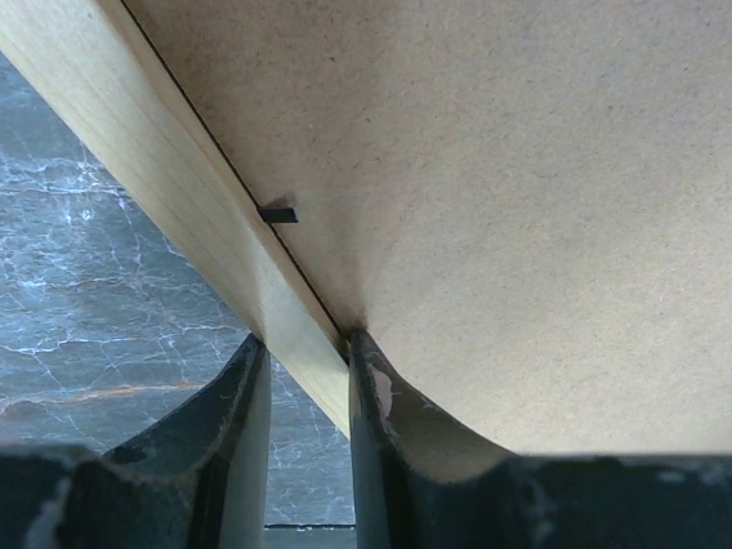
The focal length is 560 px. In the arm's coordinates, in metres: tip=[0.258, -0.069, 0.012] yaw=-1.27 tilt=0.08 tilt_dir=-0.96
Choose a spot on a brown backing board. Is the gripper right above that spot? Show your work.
Brown backing board: at (548, 135)
Where the gripper would land: (309, 343)
Gap right in the picture ≈ 0.048 m
Gap up in the picture ≈ 0.063 m
Picture right, in the arm's axes = (cos(yaw), sin(yaw)) = (cos(-1.27), sin(-1.27)) = (0.296, -0.955)
Picture up, in the arm's axes = (-sin(yaw), cos(yaw)) = (0.955, 0.296)
Move = gap right · picture right + gap up · picture up = 0.048 · (0.296, -0.955) + 0.063 · (0.955, 0.296) = (0.074, -0.027) m
Target = tip + move = (0.258, -0.069) + (0.074, -0.027) = (0.332, -0.096) m
Distance to move = √(0.074² + (-0.027)²) = 0.079 m
Lined up (within 0.02 m)? 0.079 ≥ 0.02, so no
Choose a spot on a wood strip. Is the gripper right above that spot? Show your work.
Wood strip: at (48, 10)
Where the gripper would land: (309, 343)
Gap right in the picture ≈ -0.034 m
Gap up in the picture ≈ 0.091 m
Picture right, in the arm's axes = (cos(yaw), sin(yaw)) = (cos(-1.27), sin(-1.27)) = (0.296, -0.955)
Picture up, in the arm's axes = (-sin(yaw), cos(yaw)) = (0.955, 0.296)
Move = gap right · picture right + gap up · picture up = -0.034 · (0.296, -0.955) + 0.091 · (0.955, 0.296) = (0.077, 0.059) m
Target = tip + move = (0.258, -0.069) + (0.077, 0.059) = (0.335, -0.010) m
Distance to move = √(0.077² + 0.059²) = 0.097 m
Lined up (within 0.02 m)? 0.097 ≥ 0.02, so no
